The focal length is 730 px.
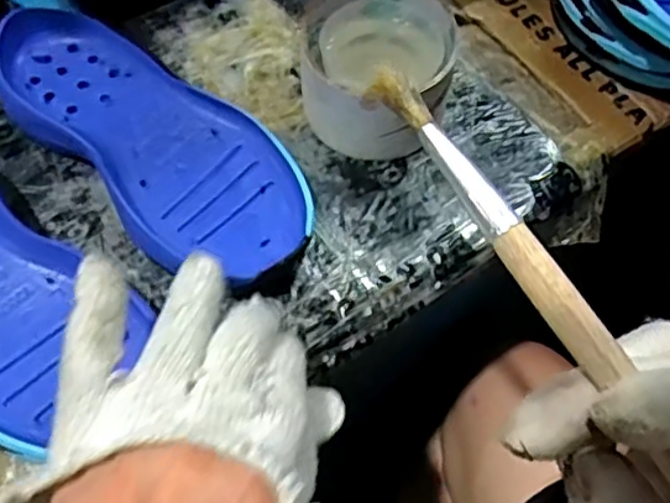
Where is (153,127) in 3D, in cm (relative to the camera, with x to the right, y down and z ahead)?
(-9.4, -6.4, 37.9)

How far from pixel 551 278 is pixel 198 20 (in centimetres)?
31.7

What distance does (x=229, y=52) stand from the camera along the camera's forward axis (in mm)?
426

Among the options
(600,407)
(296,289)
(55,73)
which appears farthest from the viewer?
(55,73)

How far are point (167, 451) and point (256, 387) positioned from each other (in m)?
0.04

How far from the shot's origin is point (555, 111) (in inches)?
16.66

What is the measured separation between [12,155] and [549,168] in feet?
0.94

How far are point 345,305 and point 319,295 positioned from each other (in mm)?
13

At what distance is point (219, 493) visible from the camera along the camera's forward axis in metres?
0.24

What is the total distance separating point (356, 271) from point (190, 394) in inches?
5.06

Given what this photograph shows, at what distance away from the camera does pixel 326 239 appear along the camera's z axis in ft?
1.21

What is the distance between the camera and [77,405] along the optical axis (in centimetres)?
24.7

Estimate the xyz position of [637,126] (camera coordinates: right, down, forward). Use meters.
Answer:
(0.176, -0.073, 0.418)

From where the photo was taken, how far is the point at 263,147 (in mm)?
374

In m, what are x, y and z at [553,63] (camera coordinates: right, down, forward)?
(0.132, -0.114, 0.436)

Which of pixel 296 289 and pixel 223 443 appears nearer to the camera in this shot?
pixel 223 443

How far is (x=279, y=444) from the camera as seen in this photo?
0.25m

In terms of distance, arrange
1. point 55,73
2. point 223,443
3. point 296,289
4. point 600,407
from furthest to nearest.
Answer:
point 55,73
point 296,289
point 223,443
point 600,407

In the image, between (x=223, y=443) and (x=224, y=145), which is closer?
(x=223, y=443)

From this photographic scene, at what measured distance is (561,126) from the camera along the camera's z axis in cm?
41.8

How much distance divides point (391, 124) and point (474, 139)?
0.224 feet

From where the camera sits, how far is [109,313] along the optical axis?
0.867ft

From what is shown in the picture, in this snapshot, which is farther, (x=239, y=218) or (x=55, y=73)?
(x=55, y=73)
